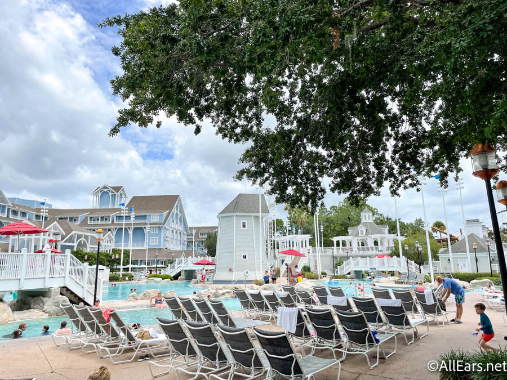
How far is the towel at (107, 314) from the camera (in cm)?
753.9
